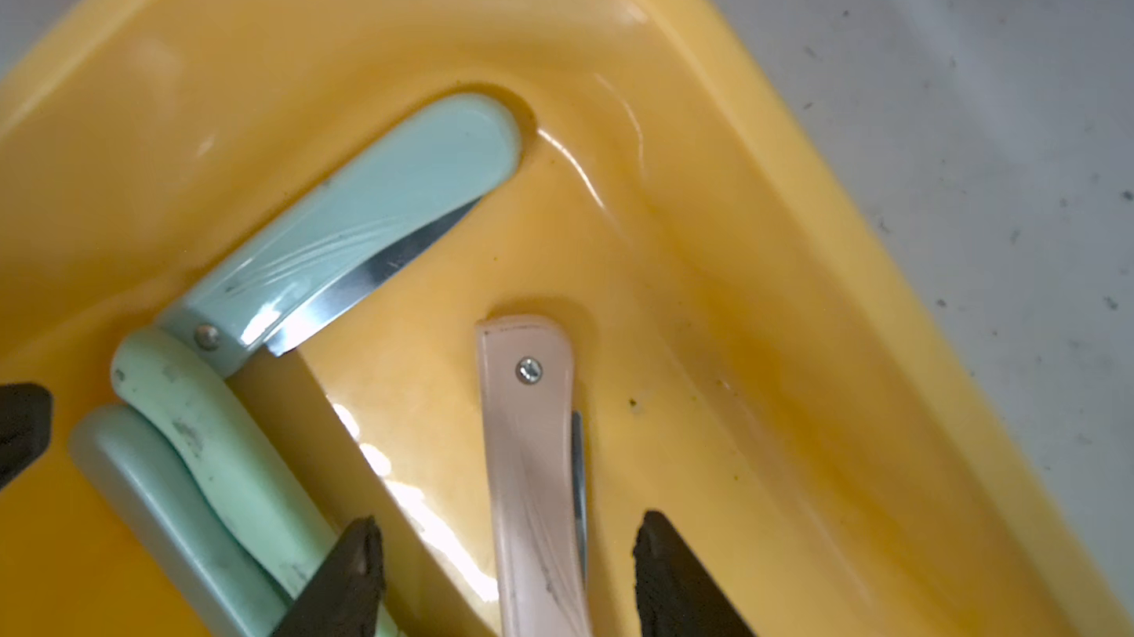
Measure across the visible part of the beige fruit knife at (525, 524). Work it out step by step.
Physical span ≈ 1.9 cm
Opposite edges: (493, 528), (576, 520)
Apparent span = √((576 - 493)² + (528 - 520)²) = 83 px
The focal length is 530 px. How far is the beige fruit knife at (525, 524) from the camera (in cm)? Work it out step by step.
Depth = focal length × physical span / apparent span = 530 × 1.9 / 83 = 12.1 cm
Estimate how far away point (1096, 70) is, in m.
0.109
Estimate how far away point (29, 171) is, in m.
0.073
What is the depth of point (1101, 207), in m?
0.111
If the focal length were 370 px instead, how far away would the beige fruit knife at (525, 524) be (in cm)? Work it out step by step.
Depth = focal length × physical span / apparent span = 370 × 1.9 / 83 = 8.5 cm
